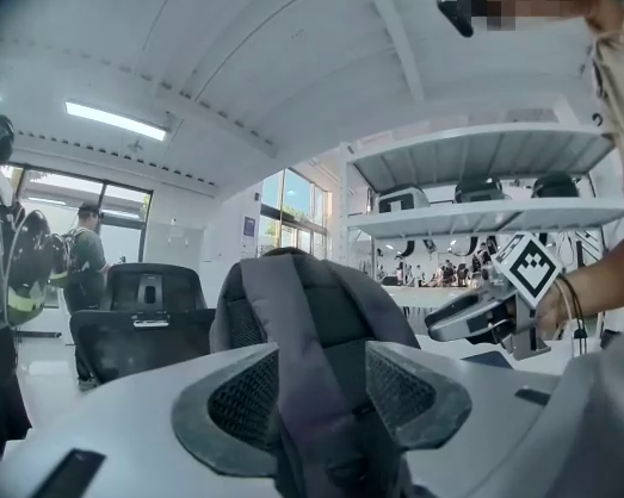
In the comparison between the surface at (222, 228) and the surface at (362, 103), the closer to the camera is the surface at (362, 103).
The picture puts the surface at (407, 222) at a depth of 0.89 meters.
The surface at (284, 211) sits 5.52 meters from the camera.
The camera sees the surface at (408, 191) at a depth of 0.99 meters.
